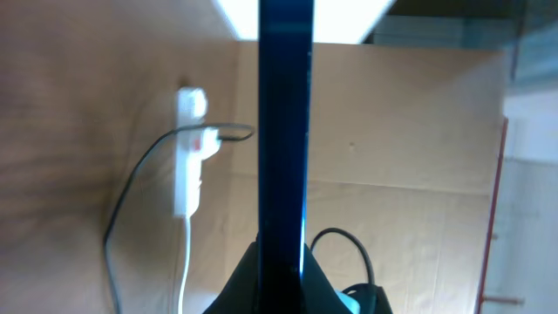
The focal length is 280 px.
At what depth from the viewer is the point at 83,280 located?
0.26 metres

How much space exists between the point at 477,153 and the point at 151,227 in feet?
2.87

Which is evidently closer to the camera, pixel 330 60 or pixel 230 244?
pixel 330 60

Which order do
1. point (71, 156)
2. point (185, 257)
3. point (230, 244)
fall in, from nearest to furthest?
point (71, 156) → point (185, 257) → point (230, 244)

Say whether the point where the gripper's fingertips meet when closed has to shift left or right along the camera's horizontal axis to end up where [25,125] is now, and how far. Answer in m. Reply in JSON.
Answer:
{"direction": "left", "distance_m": 0.175}

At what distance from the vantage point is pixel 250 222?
931 millimetres

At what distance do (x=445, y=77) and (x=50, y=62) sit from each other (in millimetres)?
895

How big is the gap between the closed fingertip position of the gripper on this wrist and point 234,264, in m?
0.92

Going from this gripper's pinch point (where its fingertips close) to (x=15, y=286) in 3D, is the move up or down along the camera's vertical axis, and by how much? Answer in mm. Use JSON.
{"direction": "down", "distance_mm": 56}

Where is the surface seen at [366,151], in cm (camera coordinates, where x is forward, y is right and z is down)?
(85.4, 25.6, -1.8)

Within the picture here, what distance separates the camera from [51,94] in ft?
0.69

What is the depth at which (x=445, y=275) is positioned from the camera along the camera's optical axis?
0.87 meters

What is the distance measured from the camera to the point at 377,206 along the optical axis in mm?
869

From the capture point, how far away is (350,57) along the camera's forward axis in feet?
2.73

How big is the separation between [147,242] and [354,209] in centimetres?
64.1

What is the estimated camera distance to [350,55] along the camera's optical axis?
0.83 metres

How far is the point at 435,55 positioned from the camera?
0.80m

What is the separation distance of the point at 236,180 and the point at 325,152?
0.30m

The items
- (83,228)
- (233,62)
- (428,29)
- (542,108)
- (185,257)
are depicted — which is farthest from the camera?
(428,29)

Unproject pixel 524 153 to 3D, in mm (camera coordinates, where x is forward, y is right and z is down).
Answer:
(2765, 2398, -43)

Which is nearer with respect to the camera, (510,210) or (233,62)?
(233,62)

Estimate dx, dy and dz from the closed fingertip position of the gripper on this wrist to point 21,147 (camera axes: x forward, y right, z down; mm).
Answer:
(95, -176, -40)

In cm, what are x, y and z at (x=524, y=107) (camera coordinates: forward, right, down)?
(259.2, 224.8, -46.0)

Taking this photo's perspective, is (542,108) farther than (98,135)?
Yes

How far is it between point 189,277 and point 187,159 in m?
0.27

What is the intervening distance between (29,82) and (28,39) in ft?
0.09

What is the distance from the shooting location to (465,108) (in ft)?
2.66
